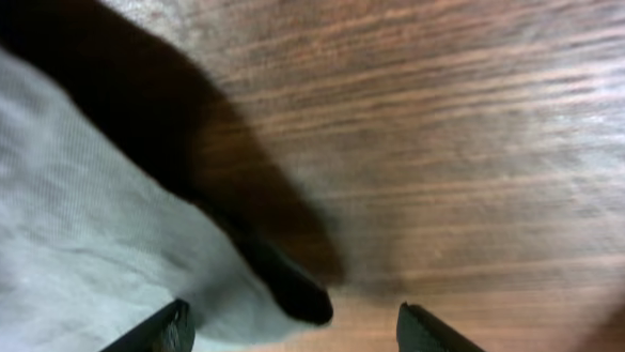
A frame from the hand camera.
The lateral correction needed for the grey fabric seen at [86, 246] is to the left.
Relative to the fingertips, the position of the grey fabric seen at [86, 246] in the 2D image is higher.
